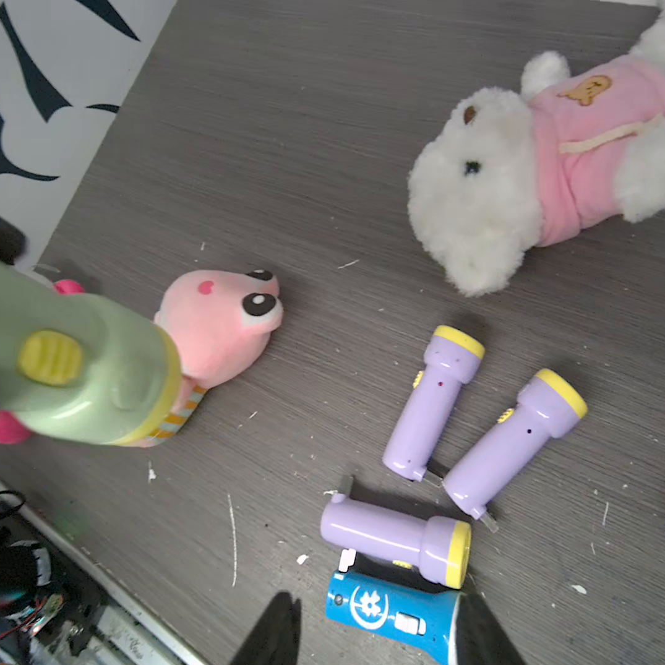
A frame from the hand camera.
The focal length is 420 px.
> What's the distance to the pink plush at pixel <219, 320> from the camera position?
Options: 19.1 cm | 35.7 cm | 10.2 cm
35.7 cm
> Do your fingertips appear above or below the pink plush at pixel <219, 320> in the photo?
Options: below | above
below
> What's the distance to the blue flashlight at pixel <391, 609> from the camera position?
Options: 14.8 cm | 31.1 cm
31.1 cm
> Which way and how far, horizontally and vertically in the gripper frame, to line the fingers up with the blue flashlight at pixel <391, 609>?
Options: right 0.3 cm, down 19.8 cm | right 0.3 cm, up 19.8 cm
right 0.3 cm, down 19.8 cm
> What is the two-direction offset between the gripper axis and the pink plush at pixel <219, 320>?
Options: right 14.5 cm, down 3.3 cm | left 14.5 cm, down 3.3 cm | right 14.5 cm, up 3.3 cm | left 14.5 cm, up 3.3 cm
left 14.5 cm, down 3.3 cm
